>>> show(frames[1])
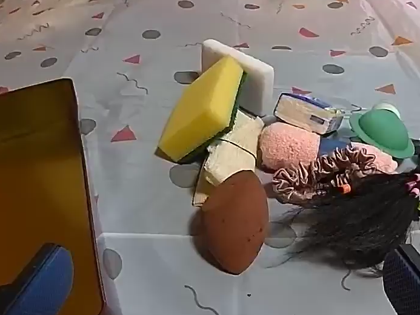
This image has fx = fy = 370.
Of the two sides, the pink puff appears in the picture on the right.
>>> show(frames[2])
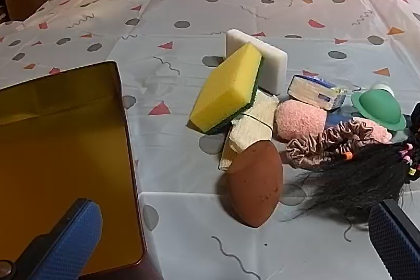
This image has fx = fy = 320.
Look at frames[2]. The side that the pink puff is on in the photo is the right.
